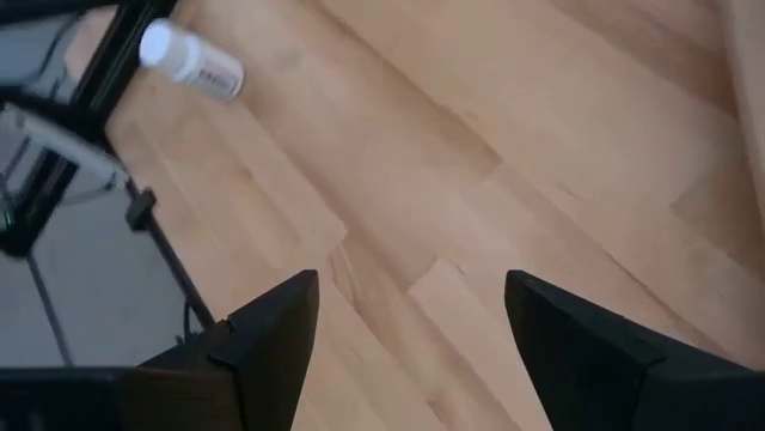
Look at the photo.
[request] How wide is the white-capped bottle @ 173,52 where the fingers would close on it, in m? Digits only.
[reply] 0.048
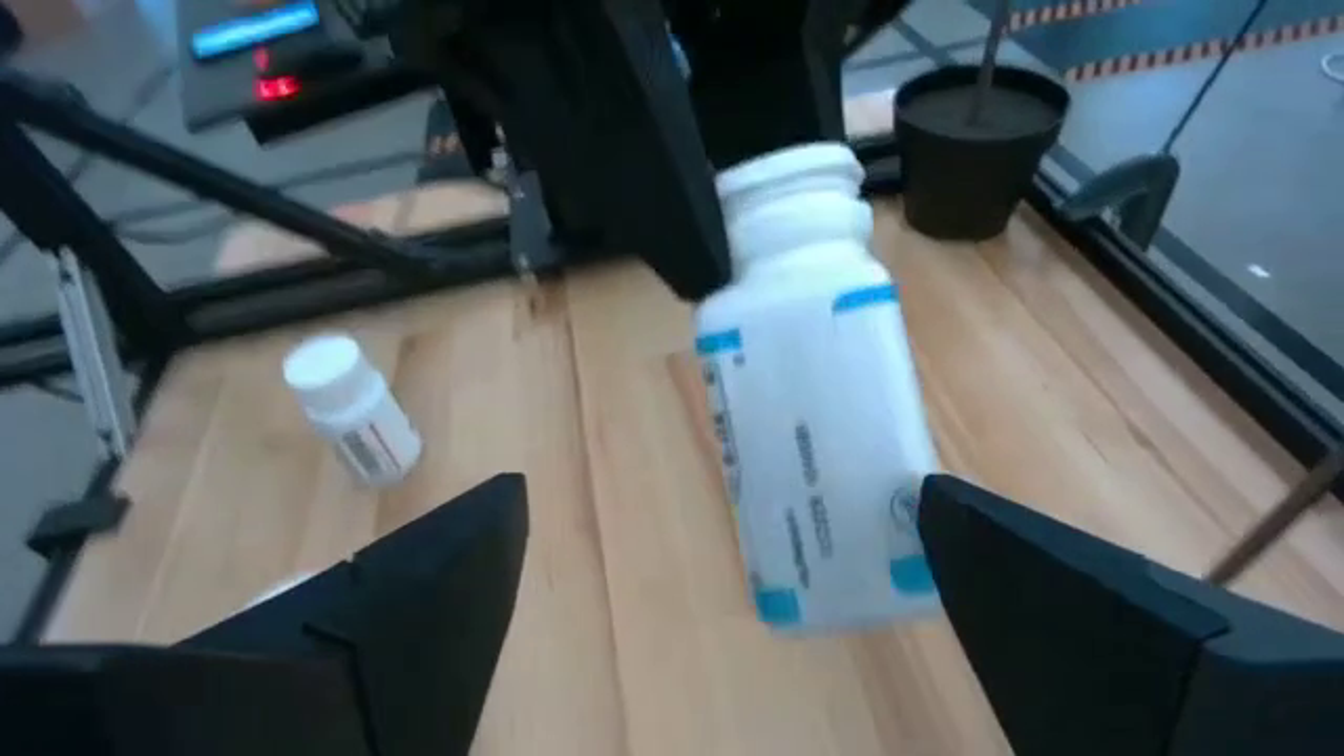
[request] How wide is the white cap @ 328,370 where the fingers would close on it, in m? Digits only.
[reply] 0.041
